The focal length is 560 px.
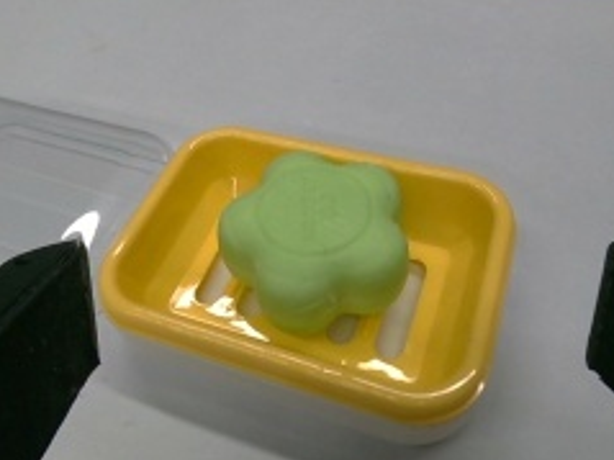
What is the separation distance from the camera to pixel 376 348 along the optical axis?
0.193 metres

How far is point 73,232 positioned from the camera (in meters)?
0.246

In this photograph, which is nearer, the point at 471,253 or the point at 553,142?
the point at 471,253

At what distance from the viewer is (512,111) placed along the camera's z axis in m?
0.272

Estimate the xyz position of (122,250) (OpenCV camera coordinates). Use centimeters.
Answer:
(-6.5, 0.7, 19.3)

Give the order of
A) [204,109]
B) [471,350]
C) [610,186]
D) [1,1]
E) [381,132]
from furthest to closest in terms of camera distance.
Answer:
[1,1] → [204,109] → [381,132] → [610,186] → [471,350]

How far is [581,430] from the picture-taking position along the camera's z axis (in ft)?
0.590

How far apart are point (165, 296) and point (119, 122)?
0.125 meters

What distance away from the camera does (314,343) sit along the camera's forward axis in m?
0.190

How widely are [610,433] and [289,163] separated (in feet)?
0.452

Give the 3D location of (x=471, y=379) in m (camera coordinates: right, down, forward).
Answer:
(0.046, 0.042, 0.156)

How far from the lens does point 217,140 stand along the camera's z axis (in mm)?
225

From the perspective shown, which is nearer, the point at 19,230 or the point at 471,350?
the point at 471,350

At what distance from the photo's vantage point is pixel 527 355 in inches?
7.73

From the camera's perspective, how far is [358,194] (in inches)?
7.32

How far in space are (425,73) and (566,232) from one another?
0.116 meters

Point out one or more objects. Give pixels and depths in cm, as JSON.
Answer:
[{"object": "green flower-shaped soap", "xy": [314, 240], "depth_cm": 17.5}, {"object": "yellow soap dish", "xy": [473, 309], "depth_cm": 17.2}]

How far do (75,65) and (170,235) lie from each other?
169 mm
